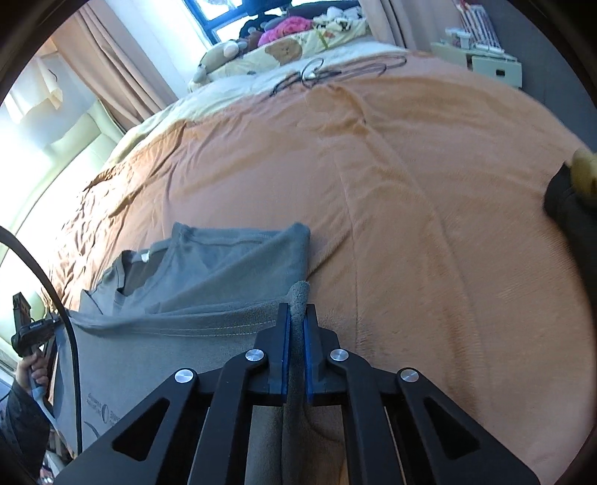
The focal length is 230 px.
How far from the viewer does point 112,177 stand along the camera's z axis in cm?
80.8

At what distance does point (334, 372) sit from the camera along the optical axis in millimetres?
75

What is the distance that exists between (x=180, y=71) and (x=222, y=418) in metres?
1.613

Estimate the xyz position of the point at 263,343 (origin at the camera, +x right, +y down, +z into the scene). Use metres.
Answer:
(-0.013, 0.036, 0.091)

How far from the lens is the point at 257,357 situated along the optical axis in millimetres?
78

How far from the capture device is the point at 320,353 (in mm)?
83

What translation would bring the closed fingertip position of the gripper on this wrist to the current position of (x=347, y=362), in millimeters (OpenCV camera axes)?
(16, 1, -54)

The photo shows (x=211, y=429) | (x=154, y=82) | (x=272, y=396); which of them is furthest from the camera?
(x=154, y=82)

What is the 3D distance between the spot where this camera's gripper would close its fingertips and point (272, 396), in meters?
0.064

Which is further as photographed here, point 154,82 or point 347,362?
point 154,82

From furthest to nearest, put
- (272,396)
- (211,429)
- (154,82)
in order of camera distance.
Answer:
1. (154,82)
2. (272,396)
3. (211,429)

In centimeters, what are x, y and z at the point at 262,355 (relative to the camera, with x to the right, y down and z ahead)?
(-1.2, 3.6, 7.9)

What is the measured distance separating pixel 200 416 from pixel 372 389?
0.055 metres

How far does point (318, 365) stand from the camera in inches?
3.02

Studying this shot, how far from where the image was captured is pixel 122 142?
0.867 meters

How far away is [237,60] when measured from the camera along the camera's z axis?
1.040 metres

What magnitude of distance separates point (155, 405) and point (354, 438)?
2.27 inches

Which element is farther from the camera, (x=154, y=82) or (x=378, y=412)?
(x=154, y=82)

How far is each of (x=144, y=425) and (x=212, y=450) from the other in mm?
25

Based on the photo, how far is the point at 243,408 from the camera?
56 mm

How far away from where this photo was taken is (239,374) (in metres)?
0.069

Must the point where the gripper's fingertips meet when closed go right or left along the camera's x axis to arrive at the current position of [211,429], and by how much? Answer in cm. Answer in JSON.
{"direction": "left", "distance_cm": 2.3}

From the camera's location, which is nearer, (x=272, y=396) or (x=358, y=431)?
(x=358, y=431)

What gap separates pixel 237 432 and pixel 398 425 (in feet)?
0.159

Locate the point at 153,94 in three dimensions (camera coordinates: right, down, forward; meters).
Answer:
(-0.834, -0.923, 0.983)

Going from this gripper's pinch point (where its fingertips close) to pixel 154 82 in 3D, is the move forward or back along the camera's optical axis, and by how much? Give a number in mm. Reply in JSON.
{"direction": "forward", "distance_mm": 810}
